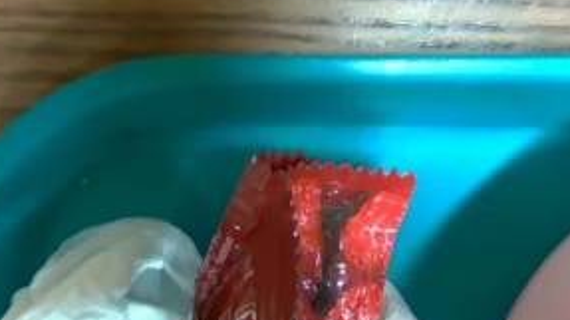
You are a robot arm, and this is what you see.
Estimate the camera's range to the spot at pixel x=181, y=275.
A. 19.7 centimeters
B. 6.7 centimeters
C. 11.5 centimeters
C.

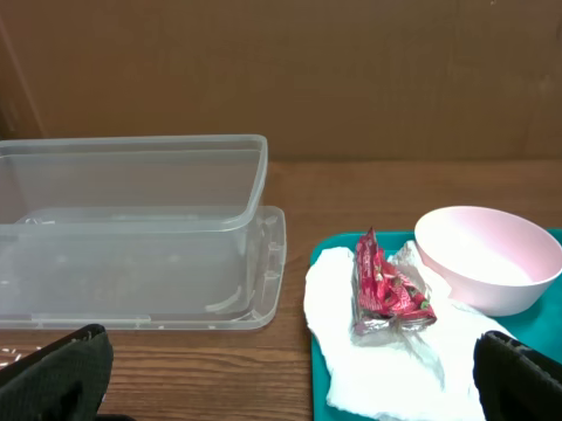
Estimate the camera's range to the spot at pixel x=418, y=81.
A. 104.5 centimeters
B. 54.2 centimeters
B.

